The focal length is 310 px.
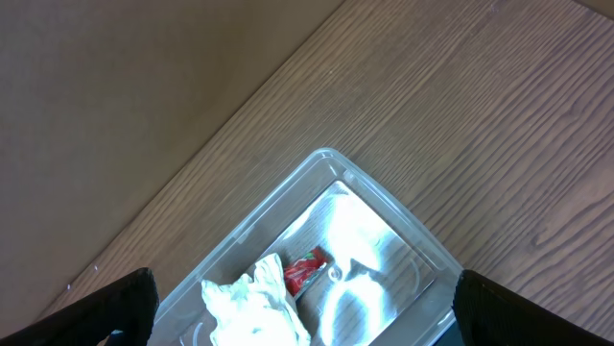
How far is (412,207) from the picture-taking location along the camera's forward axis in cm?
36.0

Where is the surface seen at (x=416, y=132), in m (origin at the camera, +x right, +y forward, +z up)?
(0.136, 0.376, 0.048)

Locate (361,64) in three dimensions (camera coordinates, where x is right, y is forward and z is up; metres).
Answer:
(0.076, 0.413, 0.142)

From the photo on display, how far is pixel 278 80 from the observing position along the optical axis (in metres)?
0.440

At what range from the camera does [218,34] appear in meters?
0.337

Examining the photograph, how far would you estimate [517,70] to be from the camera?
0.361 meters

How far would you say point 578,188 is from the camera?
322mm

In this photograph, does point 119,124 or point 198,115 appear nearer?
point 119,124

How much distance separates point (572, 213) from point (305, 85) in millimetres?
338

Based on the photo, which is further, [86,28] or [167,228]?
[167,228]

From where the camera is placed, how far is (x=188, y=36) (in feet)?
1.025

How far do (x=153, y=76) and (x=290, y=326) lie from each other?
0.292 metres

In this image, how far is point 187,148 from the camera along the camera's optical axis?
430mm

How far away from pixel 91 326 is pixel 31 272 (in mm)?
436

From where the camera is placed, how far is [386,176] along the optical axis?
0.375 meters

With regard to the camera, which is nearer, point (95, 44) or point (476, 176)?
point (95, 44)

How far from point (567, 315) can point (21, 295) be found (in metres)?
0.628

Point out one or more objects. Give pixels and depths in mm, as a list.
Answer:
- tub [385,208]: 358 mm
